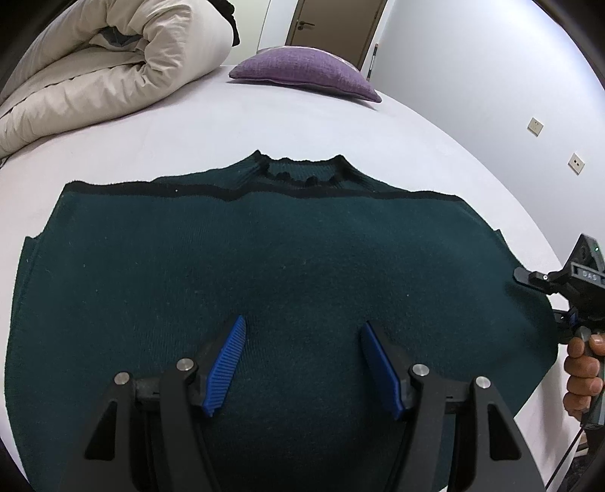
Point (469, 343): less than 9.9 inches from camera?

Yes

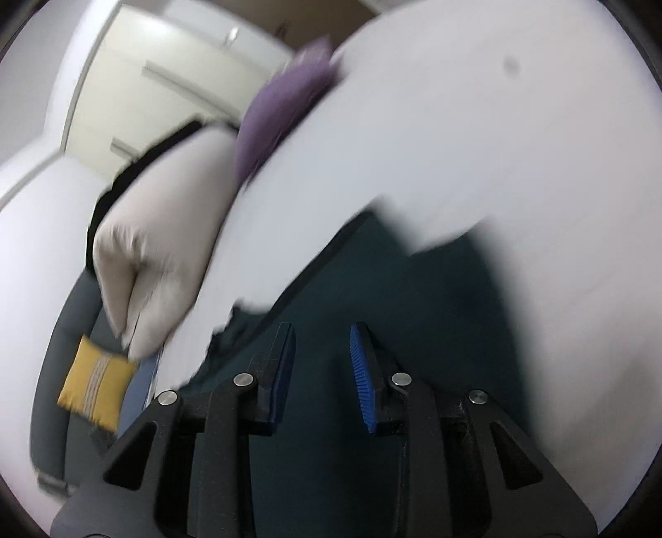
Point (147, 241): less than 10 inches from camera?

No

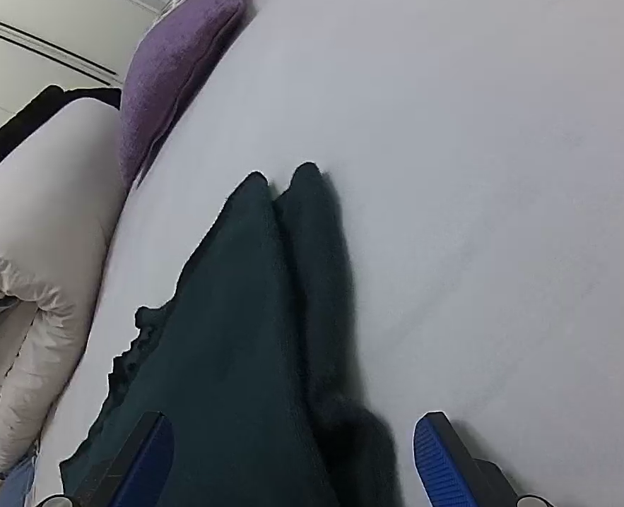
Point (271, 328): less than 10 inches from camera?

Yes

